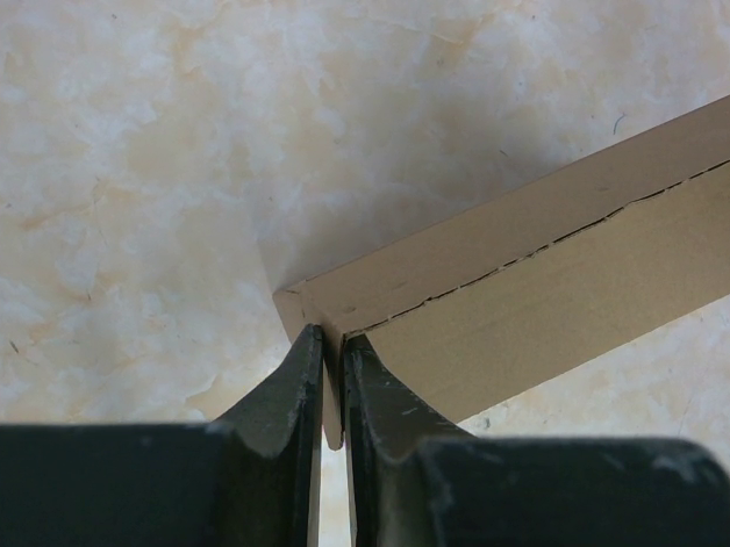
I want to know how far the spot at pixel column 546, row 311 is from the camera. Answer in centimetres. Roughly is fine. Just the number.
19
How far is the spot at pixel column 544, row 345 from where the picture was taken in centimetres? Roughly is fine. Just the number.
19
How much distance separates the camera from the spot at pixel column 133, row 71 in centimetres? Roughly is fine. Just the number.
33
